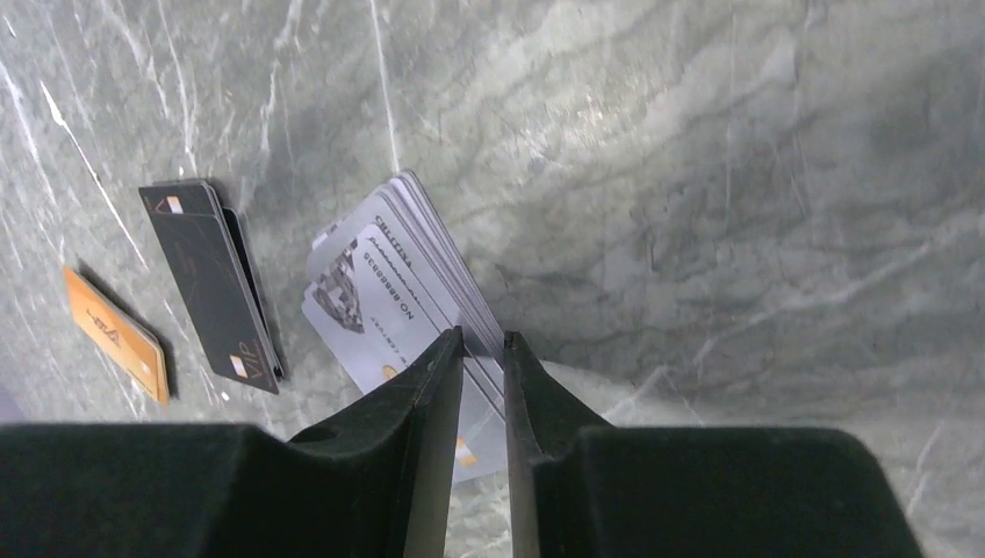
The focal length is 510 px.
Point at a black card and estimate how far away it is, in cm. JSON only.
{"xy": [182, 206], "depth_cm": 20.6}
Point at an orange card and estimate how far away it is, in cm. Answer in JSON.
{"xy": [117, 334], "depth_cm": 30.1}
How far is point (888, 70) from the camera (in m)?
0.085
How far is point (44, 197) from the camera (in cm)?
29.2
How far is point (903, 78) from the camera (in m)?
0.085
